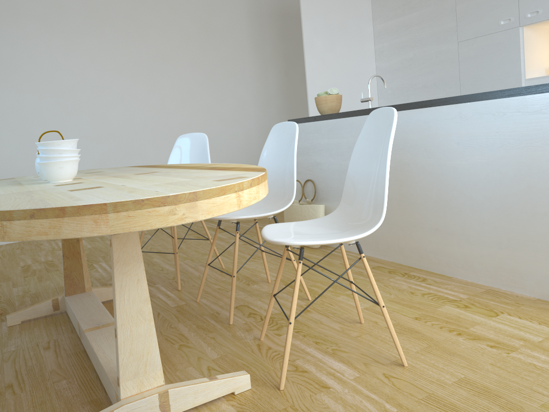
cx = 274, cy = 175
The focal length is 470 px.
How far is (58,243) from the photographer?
14.8 ft

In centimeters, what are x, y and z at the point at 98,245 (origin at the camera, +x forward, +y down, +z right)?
(424, 62, -157)

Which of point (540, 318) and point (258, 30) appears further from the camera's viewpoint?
point (258, 30)

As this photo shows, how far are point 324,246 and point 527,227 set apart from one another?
61.4 inches

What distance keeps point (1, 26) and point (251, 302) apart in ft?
13.1

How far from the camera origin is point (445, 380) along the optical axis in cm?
153

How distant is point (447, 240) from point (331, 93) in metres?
1.41

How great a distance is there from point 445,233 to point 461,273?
0.73ft

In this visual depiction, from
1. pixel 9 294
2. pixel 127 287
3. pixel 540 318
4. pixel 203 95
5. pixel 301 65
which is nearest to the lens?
pixel 127 287

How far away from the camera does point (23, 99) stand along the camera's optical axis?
4.77 m

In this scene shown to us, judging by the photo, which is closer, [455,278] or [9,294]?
[455,278]

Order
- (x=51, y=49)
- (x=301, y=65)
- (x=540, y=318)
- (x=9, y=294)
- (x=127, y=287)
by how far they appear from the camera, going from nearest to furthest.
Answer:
1. (x=127, y=287)
2. (x=540, y=318)
3. (x=9, y=294)
4. (x=51, y=49)
5. (x=301, y=65)

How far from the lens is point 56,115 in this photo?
493 cm

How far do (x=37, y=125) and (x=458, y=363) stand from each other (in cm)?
458

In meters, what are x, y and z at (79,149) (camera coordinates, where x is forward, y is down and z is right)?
(1.79, -0.10, -0.74)

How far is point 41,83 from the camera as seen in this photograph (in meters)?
4.85

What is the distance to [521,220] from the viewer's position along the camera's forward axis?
2.16 metres

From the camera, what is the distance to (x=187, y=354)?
6.18 ft

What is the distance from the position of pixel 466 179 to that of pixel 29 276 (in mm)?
2948

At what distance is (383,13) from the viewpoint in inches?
203

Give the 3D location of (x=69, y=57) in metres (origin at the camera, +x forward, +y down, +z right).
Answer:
(4.98, -1.25, -2.15)

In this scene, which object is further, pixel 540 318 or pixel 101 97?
pixel 101 97

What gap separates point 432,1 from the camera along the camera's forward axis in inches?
181
